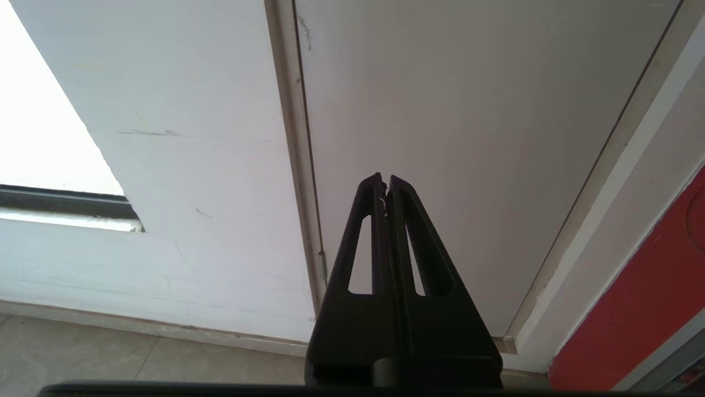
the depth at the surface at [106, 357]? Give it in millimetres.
1140 mm
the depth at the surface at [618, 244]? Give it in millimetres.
660 mm
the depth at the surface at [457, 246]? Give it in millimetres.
779 mm
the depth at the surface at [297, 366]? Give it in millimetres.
1116 mm
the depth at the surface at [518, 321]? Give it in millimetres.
923 mm
